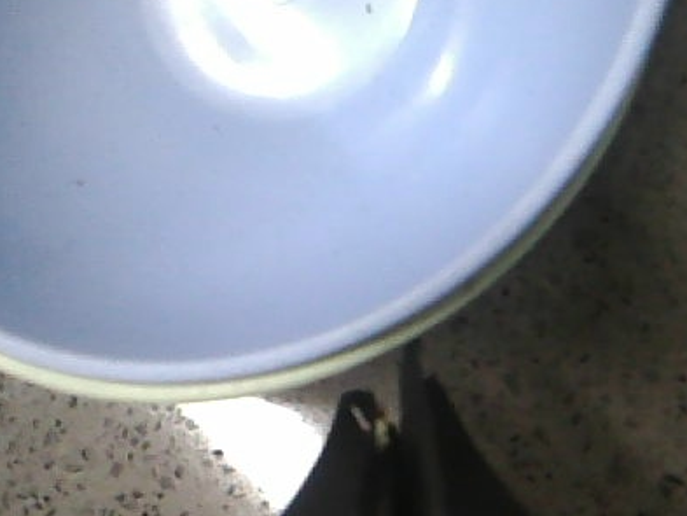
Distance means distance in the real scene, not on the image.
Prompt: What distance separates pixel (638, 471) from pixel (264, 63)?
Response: approximately 9.8 centimeters

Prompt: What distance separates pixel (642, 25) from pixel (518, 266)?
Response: approximately 7.1 centimeters

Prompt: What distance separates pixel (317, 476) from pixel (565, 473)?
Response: approximately 7.2 centimeters

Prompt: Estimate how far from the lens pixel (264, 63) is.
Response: approximately 15.7 centimeters

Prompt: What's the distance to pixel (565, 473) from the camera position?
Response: approximately 14.8 centimeters

